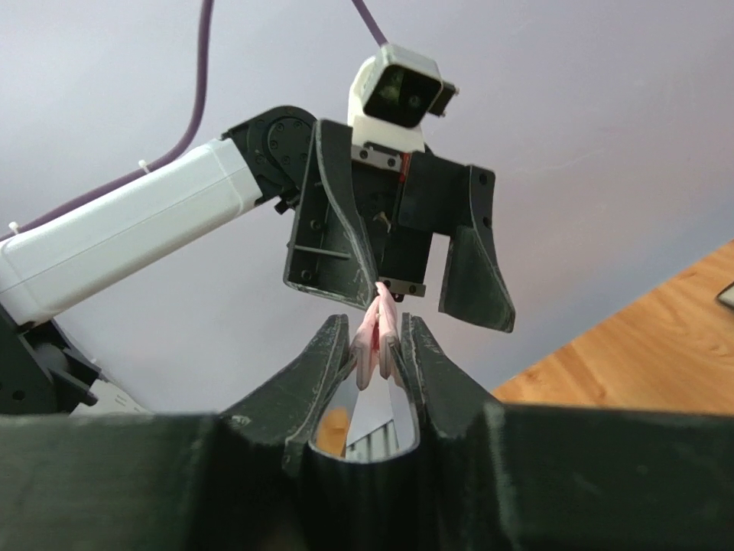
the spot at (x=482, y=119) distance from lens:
601 mm.
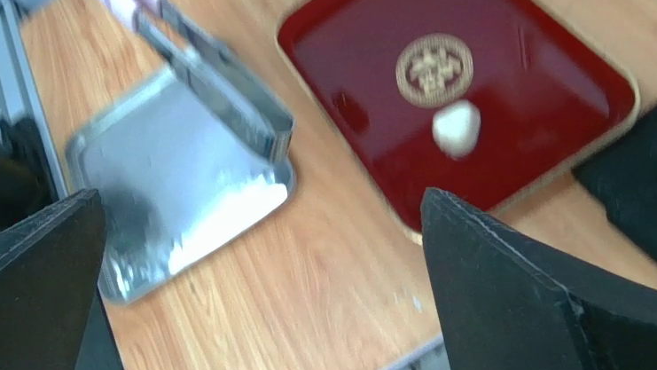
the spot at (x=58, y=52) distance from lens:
588 mm.
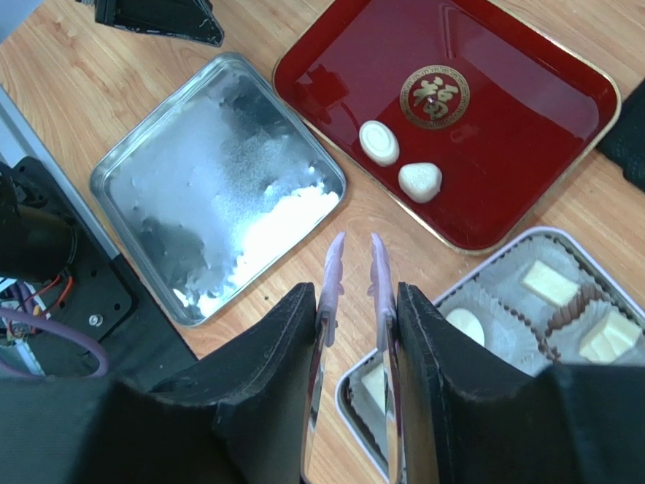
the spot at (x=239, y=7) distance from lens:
446 mm.
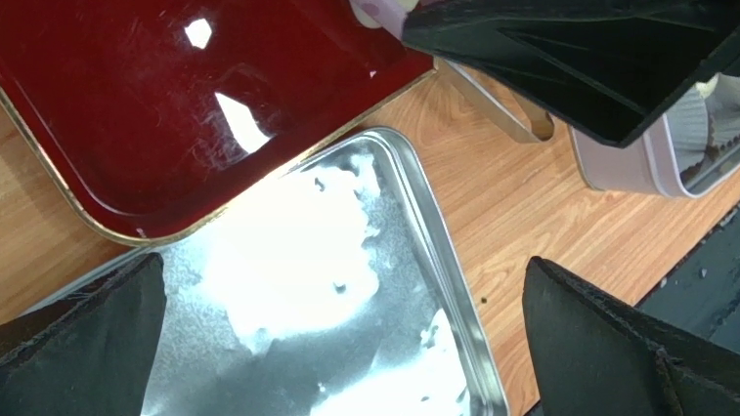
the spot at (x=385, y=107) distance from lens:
287 mm.
